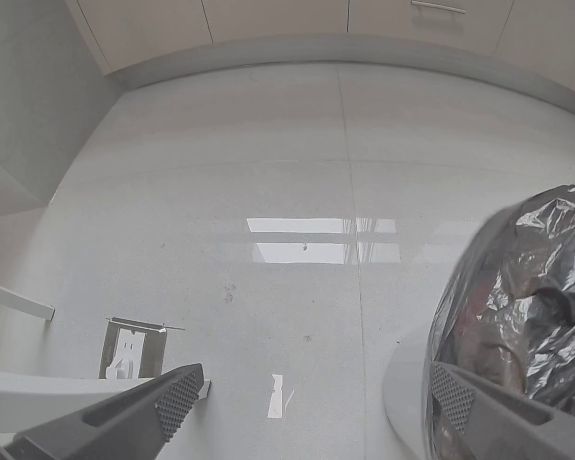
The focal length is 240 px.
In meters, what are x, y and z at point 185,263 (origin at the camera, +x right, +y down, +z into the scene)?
(-0.165, 0.051, 0.376)

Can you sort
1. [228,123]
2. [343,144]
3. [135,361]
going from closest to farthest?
[135,361] → [343,144] → [228,123]

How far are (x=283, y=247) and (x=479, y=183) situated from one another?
0.409 metres

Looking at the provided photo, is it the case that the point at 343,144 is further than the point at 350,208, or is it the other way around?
the point at 343,144

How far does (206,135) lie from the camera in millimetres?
537

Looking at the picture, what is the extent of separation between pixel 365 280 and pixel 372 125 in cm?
35.7

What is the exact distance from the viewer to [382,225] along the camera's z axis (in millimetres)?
370

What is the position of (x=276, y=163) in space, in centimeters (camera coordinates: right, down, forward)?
(-2.2, -12.9, 46.3)

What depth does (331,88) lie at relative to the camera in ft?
1.934

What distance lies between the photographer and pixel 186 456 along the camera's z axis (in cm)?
22.7

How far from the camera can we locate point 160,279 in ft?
1.202

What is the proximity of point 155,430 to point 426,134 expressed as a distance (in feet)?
2.008

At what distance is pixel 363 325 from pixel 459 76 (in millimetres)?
869

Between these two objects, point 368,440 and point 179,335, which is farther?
point 179,335

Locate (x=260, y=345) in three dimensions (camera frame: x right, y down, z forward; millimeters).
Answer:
(-38, 152, 300)

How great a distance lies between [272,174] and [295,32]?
461 millimetres

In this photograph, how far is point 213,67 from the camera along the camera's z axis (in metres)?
0.715

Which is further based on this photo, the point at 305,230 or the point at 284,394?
the point at 305,230

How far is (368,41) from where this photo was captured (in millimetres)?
589

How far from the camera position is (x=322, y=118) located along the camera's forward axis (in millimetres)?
523

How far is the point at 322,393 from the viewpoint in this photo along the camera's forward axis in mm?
259

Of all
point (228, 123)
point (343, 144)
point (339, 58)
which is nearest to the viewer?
point (343, 144)

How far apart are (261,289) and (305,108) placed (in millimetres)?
440
